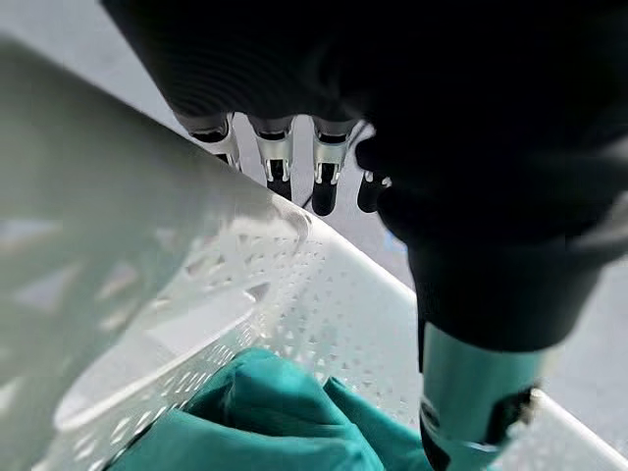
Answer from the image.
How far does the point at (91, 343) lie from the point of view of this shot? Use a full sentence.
The depth of the point at (91, 343) is 74 mm.
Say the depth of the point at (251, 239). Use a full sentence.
The point at (251, 239) has a depth from the camera of 123 mm.
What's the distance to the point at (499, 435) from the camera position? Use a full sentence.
From the viewpoint of this photo, the point at (499, 435) is 88 mm away.
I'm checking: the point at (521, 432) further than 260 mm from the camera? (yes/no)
no
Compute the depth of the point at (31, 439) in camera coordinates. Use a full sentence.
From where the picture was taken, the point at (31, 439) is about 78 mm away.
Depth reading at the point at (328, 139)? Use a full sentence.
The point at (328, 139) appears at a camera distance of 163 mm.
